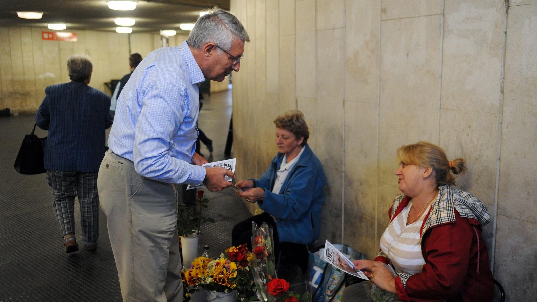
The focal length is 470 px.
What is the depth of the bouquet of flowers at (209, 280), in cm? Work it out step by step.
Edge pixels: (182, 278), (237, 278)
Actual size ≈ 32.6 cm
Size in pixels = 237 − 182 = 55 px
Distance from the camera = focal length × actual size ÷ size in pixels = 470 × 32.6 ÷ 55 = 278.6 cm
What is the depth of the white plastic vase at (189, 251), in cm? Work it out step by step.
Edge pixels: (185, 236), (188, 268)
Actual size ≈ 26.2 cm
Size in pixels = √((188 − 185)² + (268 − 236)²) = 32 px
Distance from the camera = focal length × actual size ÷ size in pixels = 470 × 26.2 ÷ 32 = 384.8 cm
